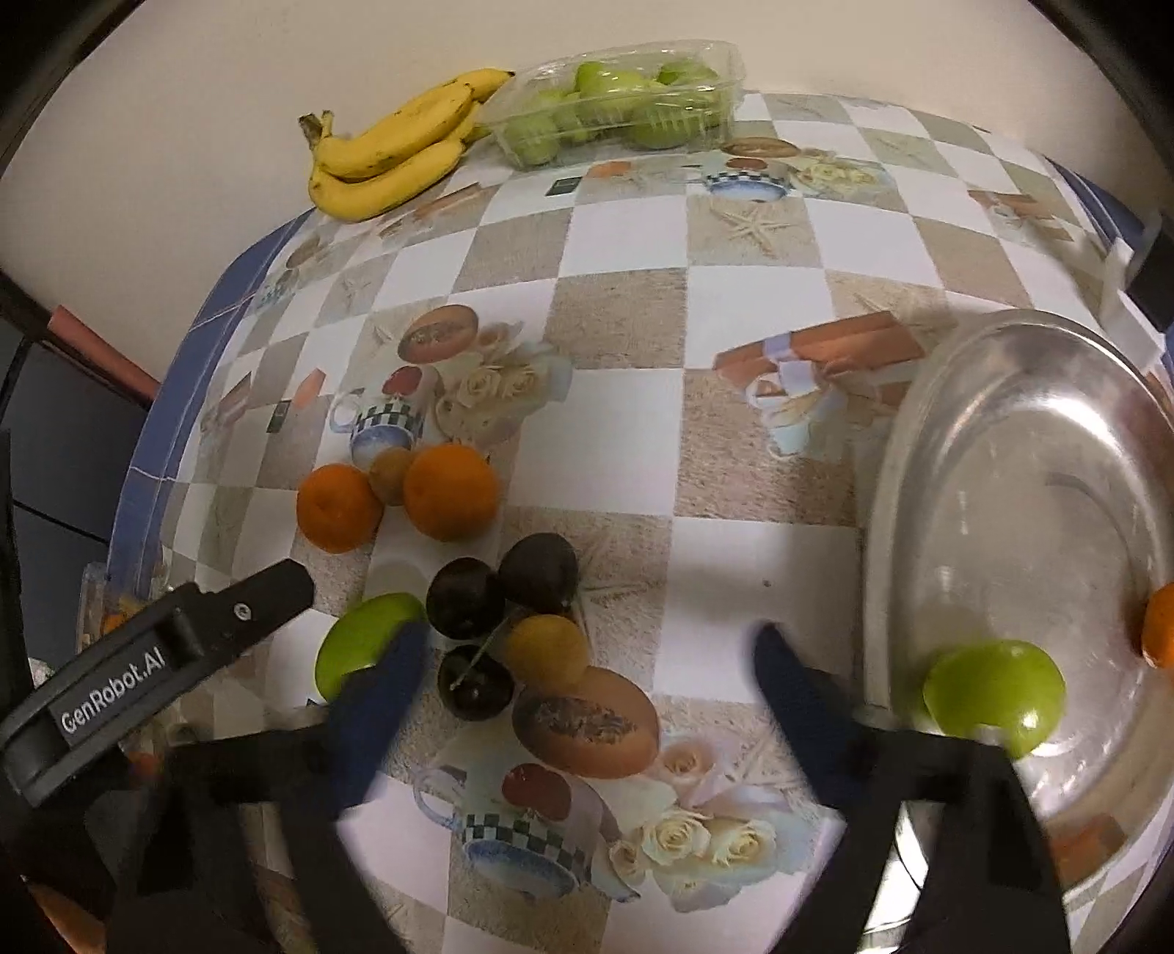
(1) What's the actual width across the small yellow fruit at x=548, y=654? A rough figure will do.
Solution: My estimate is 3 cm.
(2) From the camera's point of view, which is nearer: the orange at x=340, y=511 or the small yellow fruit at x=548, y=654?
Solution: The small yellow fruit is nearer.
